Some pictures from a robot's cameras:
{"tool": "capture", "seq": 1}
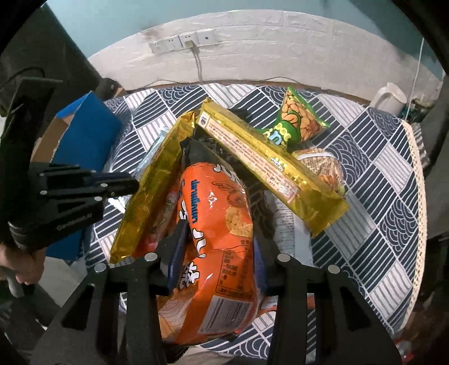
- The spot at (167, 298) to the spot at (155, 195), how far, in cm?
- The spot at (167, 298) and the spot at (155, 195) are 12.9 centimetres apart.
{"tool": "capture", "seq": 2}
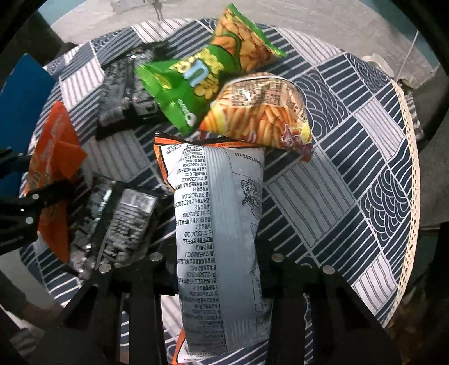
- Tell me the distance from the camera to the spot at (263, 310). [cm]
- The distance from the camera to the spot at (263, 310) comes out to 6.5 centimetres.
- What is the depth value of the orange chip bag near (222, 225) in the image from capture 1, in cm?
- The distance from the camera to the orange chip bag near (222, 225) in the image from capture 1 is 10.0 centimetres.
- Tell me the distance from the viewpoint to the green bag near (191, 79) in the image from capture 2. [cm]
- Relative to the camera, the green bag near (191, 79) in the image from capture 2 sits at a depth of 11.6 centimetres.
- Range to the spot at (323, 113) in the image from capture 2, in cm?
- The estimated depth of the spot at (323, 113) in the image from capture 2 from the camera is 15.1 centimetres.
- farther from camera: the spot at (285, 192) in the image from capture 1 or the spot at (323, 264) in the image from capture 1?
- Of the spot at (285, 192) in the image from capture 1 and the spot at (323, 264) in the image from capture 1, the more remote from the camera is the spot at (323, 264) in the image from capture 1.
